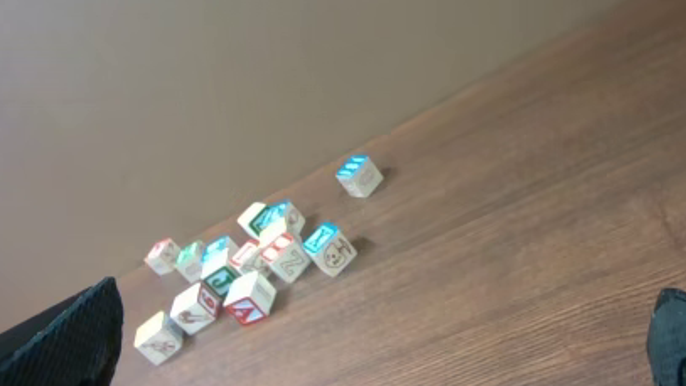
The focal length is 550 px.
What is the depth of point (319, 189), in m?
0.625
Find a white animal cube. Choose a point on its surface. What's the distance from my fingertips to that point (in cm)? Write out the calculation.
Where the fingertips would meet: pixel (384, 314), depth ≈ 9.5 cm
White animal cube: pixel (157, 343), depth ≈ 50.6 cm
Forward = object depth - fingertip depth = 50.6 - 9.5 = 41.1 cm
Right of the fingertips ≈ -21.2 cm
Down from the fingertips ≈ 17.9 cm
Straight-line distance = √(forward² + right² + down²) = √(41.1² + (-21.2)² + 17.9²) = 49.6 cm
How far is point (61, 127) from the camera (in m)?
0.666
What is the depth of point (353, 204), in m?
0.550
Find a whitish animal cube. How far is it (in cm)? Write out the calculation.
Location: (250, 299)
Opposite edges: (235, 315), (268, 281)
Apparent size = √((268 - 235)² + (315 - 281)²) = 47 px
Real size ≈ 3.9 cm
Depth = focal length · real size / apparent size = 550 · 3.9 / 47 = 45.6 cm
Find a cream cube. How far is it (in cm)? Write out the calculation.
Location: (194, 310)
Opposite edges: (178, 323), (213, 292)
Apparent size = √((213 - 178)² + (323 - 292)²) = 47 px
Real size ≈ 4.2 cm
Depth = focal length · real size / apparent size = 550 · 4.2 / 47 = 49.1 cm
